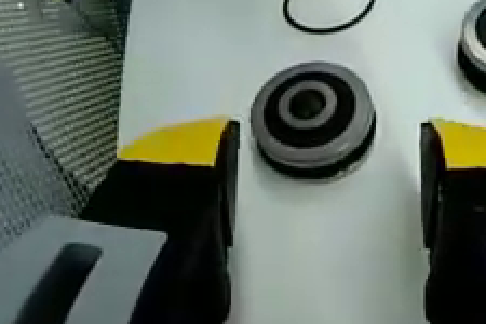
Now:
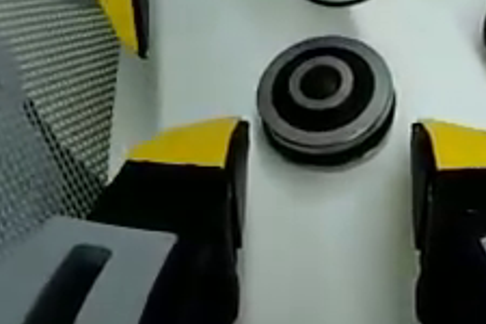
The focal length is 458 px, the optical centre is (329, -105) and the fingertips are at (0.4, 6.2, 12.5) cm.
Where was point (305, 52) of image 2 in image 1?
[293, 77]
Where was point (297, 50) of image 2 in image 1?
[285, 76]
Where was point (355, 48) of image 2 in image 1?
[338, 72]
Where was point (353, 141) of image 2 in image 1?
[339, 156]
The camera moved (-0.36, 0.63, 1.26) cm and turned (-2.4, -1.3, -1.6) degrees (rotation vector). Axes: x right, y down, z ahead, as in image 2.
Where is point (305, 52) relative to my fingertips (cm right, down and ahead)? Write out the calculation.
Same point in image 1: (293, 77)
Lens distortion: too large to triangulate
Depth ≈ 14.1 cm
Right of the camera ≈ -0.8 cm
Down from the camera ≈ 5.1 cm
Offset = (right, down, depth) - fingertips = (-0.8, 5.1, 14.1) - (0.4, 6.2, 12.5) = (-1.2, -1.1, 1.6) cm
Would closing now pinch that exact spot? no
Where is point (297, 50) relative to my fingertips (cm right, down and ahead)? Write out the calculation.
Same point in image 1: (285, 76)
Lens distortion: too large to triangulate
Depth ≈ 14.3 cm
Right of the camera ≈ -1.0 cm
Down from the camera ≈ 5.1 cm
Offset = (right, down, depth) - fingertips = (-1.0, 5.1, 14.3) - (0.4, 6.2, 12.5) = (-1.4, -1.1, 1.8) cm
Would closing now pinch that exact spot? no
